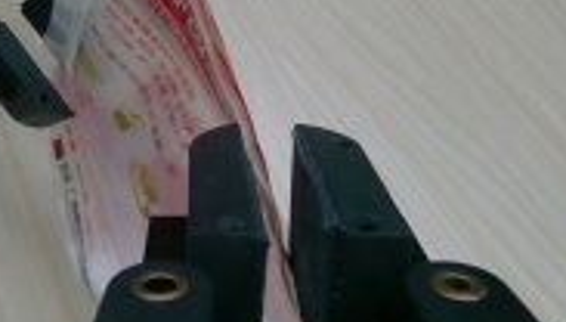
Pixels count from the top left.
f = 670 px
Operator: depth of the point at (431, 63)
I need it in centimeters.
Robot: roughly 41.2 centimeters
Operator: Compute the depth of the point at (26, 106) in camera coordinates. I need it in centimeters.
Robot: roughly 21.5 centimeters
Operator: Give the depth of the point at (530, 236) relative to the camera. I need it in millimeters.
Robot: roughly 360 millimeters
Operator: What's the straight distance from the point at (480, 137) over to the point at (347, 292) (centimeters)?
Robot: roughly 32.8 centimeters
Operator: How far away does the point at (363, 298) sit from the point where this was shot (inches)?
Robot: roughly 3.1 inches
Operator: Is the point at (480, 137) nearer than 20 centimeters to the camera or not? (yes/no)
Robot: no
